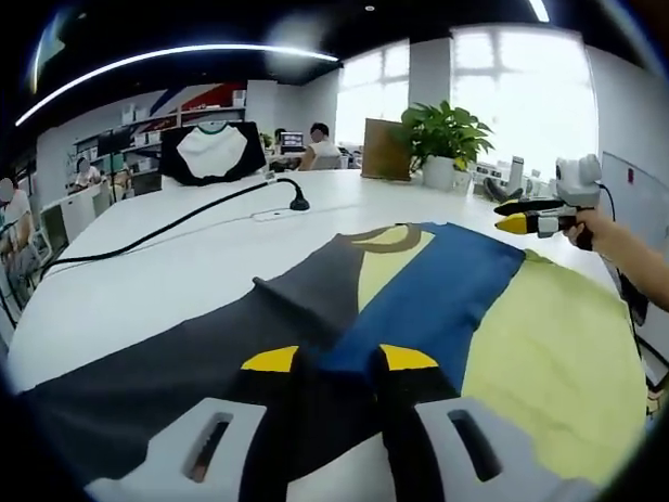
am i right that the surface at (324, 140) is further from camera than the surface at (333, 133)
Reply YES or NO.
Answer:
NO
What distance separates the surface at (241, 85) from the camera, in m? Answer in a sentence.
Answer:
The distance between the lens and the surface at (241, 85) is 3.70 m.
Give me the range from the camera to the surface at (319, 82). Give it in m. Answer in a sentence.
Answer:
The camera's distance to the surface at (319, 82) comes out to 3.90 m.
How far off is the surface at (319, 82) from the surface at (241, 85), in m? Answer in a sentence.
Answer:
A straight line from the surface at (241, 85) to the surface at (319, 82) would be 1.73 m long.
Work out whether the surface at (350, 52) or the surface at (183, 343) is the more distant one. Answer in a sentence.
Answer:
Checking the surface at (350, 52) against the surface at (183, 343), the farther from the camera turns out to be the surface at (350, 52).
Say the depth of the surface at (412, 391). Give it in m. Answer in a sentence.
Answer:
The range from the camera to the surface at (412, 391) is 0.07 m.
